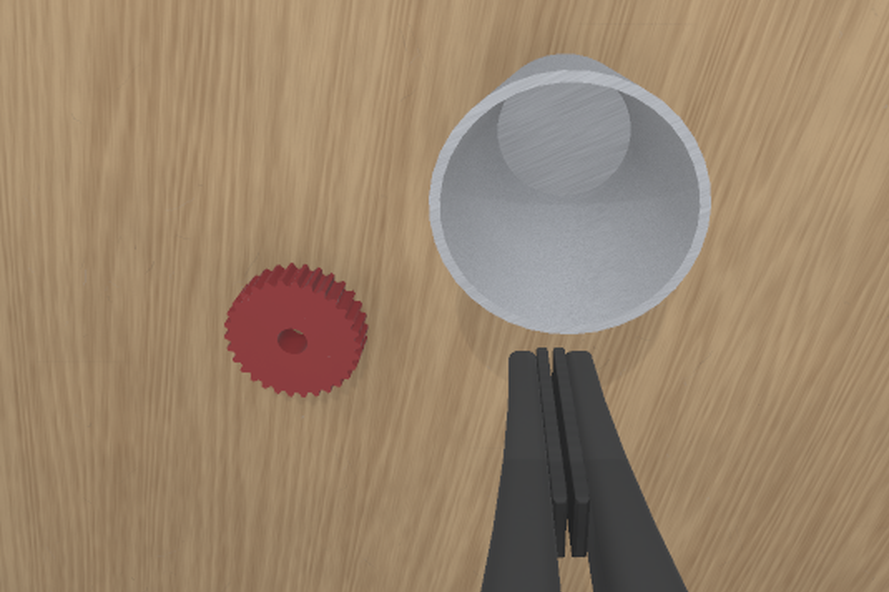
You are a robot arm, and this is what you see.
How far laterally do the gripper fingers have to travel to be aligned with the gear (centimeters)? Round it.
9 centimetres to the left

Need the vertical delta between the gripper's pointing axis and the point at [436, 566] in gripper coordinates. In centimeters, please. Round it.
22 centimetres down

Which is the closer one to the gripper tips, the cup or the point at [180, 240]?
the cup

Fingertips to the point at [44, 534]: how far (centimeters)? Round it.
36 centimetres

How deep is the gear relative to the fingertips, in the gripper's pointing direction (centimeters)? Round it.
17 centimetres

Quick one: depth of the point at [436, 566] (centimeters)? Round it.
39 centimetres

Sideways move to line up with the point at [436, 566], please. In centimeters, please. Round it.
4 centimetres to the left

